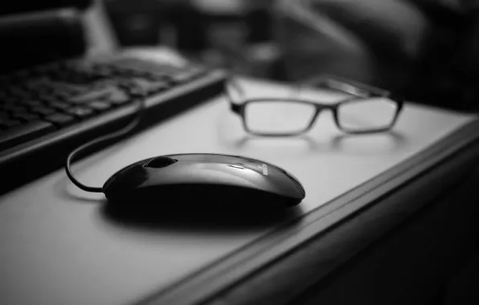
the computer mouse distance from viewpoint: 0.376 m
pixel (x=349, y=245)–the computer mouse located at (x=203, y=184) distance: 0.086 m
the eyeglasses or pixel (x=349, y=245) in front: pixel (x=349, y=245)
